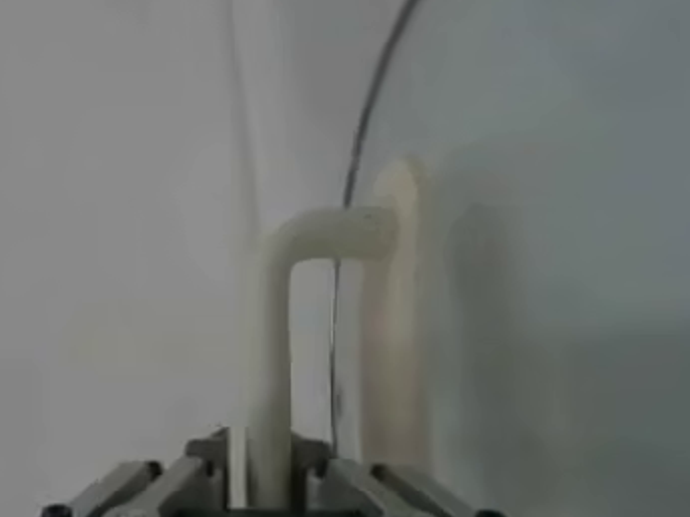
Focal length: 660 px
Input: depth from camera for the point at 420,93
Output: ~12.5 inches
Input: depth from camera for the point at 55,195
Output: ~20.7 inches
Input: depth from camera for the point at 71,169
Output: ~21.1 inches
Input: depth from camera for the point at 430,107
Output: ~12.2 inches
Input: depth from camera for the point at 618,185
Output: ~8.2 inches
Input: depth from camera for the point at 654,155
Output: ~7.7 inches
